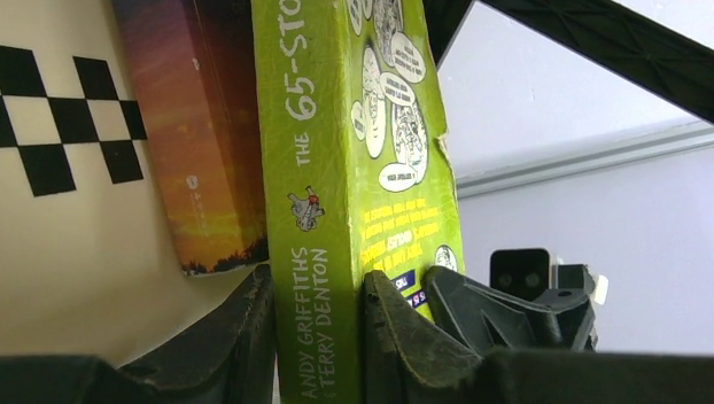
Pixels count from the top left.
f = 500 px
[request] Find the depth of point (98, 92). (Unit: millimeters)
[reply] Somewhere near 134 mm.
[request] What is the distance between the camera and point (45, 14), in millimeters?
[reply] Somewhere near 123 mm.
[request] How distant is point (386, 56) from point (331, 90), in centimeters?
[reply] Approximately 5.9 cm.
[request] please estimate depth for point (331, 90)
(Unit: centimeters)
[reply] About 12.1 cm from the camera.
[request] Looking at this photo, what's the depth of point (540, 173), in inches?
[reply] Around 30.2 in.
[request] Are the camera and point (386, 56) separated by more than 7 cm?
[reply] Yes
